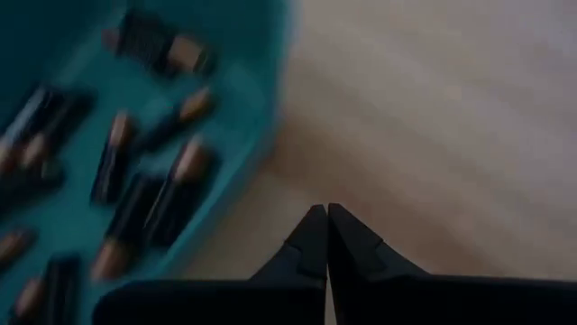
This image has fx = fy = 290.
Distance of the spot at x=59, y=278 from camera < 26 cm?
Yes.
